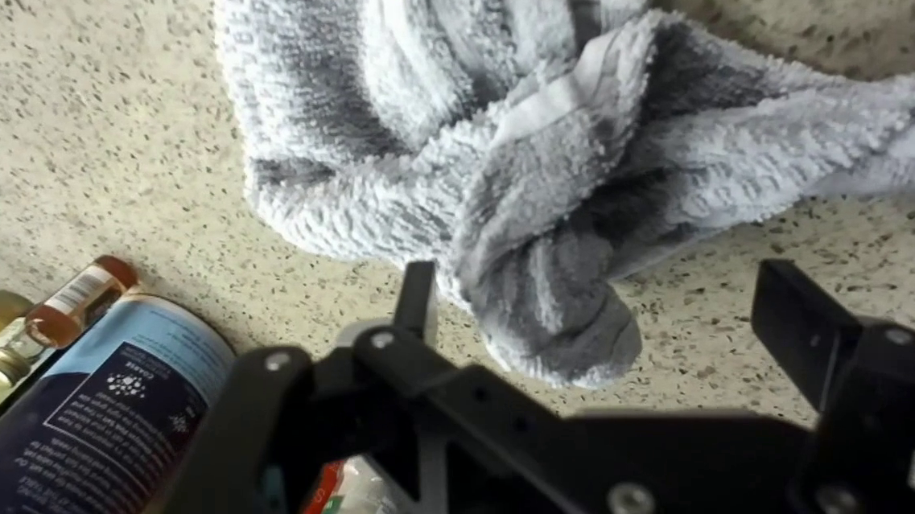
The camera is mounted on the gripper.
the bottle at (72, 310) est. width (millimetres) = 24
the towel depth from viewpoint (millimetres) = 156
